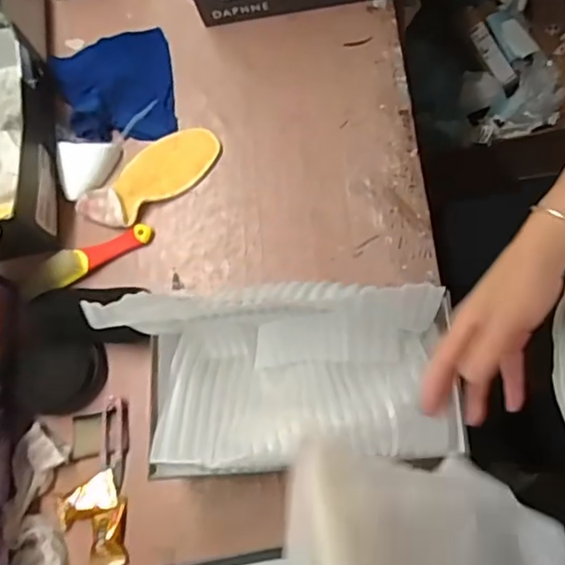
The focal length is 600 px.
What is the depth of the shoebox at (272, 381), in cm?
60.7
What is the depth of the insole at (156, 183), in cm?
72.5
